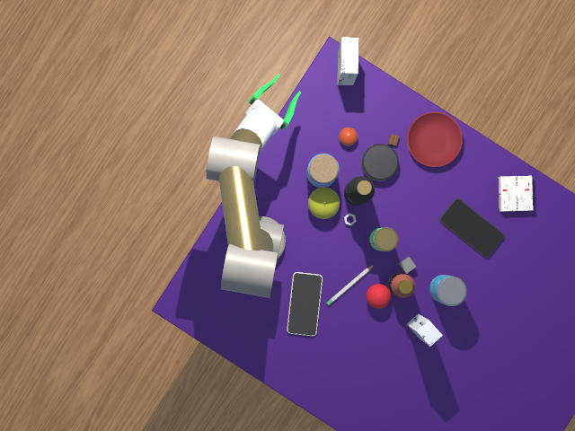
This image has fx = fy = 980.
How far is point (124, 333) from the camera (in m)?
2.989
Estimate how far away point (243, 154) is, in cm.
190.6
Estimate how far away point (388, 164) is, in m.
2.247
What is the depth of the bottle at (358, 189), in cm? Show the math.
Actual span ≈ 5.8 cm
Endpoints: (350, 181), (369, 200)
Span in pixels = √((369 − 350)² + (200 − 181)²) = 27 px
Distance from the camera = focal length × actual span ÷ span in pixels = 980 × 5.8 ÷ 27 = 210.5 cm
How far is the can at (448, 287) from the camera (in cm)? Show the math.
Actual span ≈ 6.1 cm
Endpoints: (443, 302), (453, 277)
Span in pixels = √((453 − 443)² + (302 − 277)²) = 27 px
Distance from the camera = focal length × actual span ÷ span in pixels = 980 × 6.1 ÷ 27 = 221.4 cm
